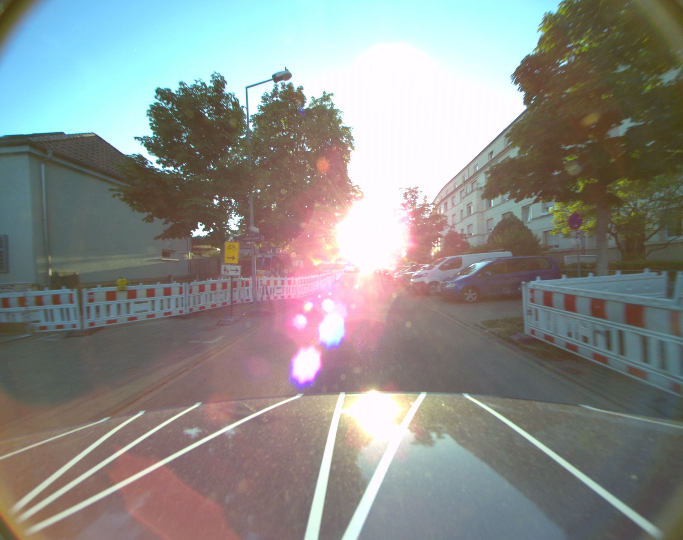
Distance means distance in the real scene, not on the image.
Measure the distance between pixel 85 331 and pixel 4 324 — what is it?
78.6 inches

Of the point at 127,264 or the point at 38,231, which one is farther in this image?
the point at 127,264

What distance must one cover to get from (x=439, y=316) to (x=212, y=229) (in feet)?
25.7

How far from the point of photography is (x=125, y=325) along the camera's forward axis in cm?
634

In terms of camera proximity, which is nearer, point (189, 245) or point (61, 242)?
point (61, 242)

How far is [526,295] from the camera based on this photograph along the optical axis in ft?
14.3

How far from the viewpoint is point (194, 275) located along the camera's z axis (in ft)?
55.8

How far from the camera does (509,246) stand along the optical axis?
17.8 metres

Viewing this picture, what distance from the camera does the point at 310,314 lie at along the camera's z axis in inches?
340

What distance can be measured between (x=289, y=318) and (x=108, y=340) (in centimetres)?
451

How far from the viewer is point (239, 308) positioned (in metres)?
9.09

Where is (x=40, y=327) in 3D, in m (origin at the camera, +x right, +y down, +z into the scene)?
(-9.11, 1.66, 7.24)

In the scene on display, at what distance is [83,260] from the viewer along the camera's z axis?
33.8 feet

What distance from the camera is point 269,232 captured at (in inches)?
845

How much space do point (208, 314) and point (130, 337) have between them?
7.81ft

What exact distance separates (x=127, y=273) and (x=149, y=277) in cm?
135

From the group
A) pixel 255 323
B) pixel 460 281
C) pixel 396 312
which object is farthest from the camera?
pixel 460 281

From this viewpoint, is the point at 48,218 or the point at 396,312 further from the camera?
the point at 48,218

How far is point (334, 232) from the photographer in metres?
22.9

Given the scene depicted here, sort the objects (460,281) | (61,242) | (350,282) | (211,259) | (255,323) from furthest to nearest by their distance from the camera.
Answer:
(350,282), (211,259), (61,242), (460,281), (255,323)

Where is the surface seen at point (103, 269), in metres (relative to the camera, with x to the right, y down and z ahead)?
(-11.11, -0.14, 11.12)

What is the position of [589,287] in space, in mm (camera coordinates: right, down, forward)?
(4259, 250, 4148)

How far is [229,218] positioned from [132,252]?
21.8 feet
